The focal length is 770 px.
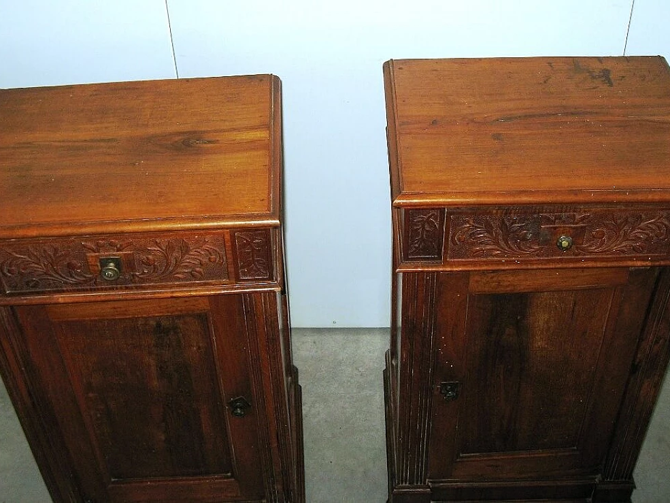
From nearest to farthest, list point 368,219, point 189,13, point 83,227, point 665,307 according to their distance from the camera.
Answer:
point 83,227
point 665,307
point 189,13
point 368,219

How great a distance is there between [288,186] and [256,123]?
1.86 feet

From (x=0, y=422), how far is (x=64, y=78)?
0.92m

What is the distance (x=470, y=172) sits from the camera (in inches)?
49.7

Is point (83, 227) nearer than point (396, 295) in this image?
Yes

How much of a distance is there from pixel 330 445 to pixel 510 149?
3.17 feet

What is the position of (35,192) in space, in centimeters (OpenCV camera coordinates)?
(-49, -10, 126)

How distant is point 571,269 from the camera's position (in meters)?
1.35

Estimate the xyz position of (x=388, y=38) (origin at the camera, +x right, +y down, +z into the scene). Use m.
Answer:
(0.12, -0.48, 1.73)

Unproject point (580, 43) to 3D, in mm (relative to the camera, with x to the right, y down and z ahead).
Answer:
(555, -471, 1741)

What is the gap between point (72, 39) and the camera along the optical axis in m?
1.73

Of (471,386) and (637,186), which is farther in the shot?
(471,386)

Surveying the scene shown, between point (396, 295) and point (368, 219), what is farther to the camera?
point (368, 219)

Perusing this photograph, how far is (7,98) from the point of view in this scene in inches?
59.3

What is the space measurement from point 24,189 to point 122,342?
1.05 ft

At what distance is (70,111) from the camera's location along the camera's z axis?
1.46m

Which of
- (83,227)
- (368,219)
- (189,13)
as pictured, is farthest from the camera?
(368,219)

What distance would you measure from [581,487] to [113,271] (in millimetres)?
1138

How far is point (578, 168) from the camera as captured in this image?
4.16 feet

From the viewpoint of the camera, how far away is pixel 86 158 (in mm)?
1339

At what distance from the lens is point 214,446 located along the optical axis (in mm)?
1573

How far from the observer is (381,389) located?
2.09 meters

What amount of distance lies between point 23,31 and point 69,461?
944mm
